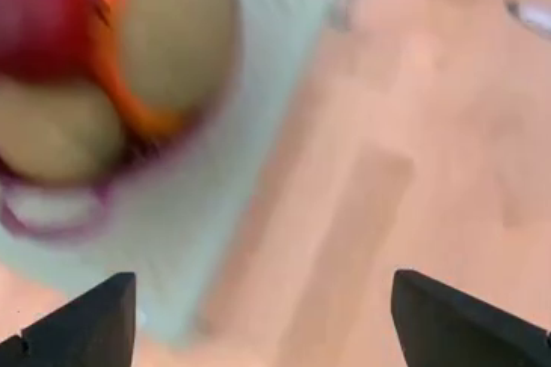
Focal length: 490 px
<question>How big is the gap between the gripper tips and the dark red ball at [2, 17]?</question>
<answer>Around 15.6 centimeters.</answer>
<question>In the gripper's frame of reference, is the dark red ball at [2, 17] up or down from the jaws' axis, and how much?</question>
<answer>Up by 5.9 centimeters.</answer>
